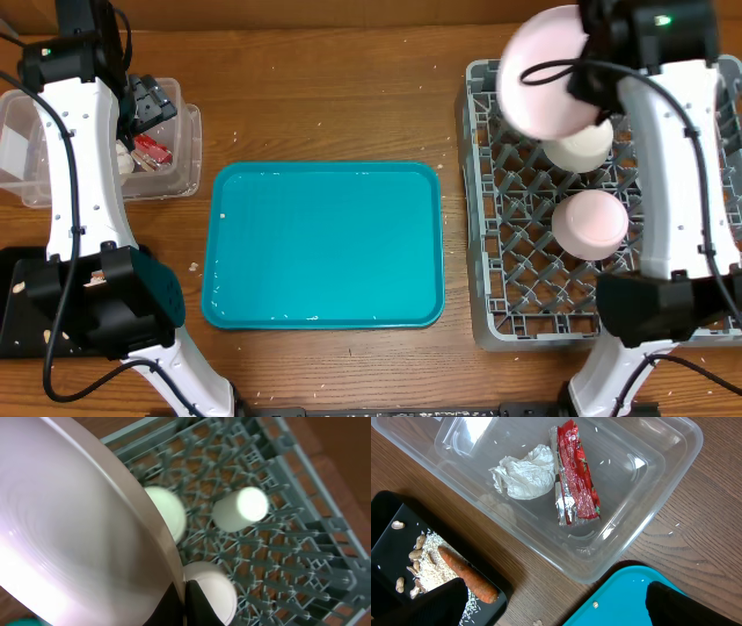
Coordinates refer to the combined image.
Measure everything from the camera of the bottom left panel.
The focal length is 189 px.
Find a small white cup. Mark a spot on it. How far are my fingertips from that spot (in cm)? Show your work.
Where the fingertips would meet: at (183, 590), depth ≈ 9.5 cm
Small white cup: at (239, 507), depth ≈ 29.4 cm
Forward = object depth − fingertip depth = 29.4 − 9.5 = 19.9 cm
Right of the fingertips ≈ 8.7 cm
Down from the fingertips ≈ -5.6 cm
Distance = √(forward² + right² + down²) = √(19.9² + 8.7² + (-5.6)²) = 22.4 cm
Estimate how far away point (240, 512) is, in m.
0.294
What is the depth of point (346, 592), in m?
0.388
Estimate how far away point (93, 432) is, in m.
0.373
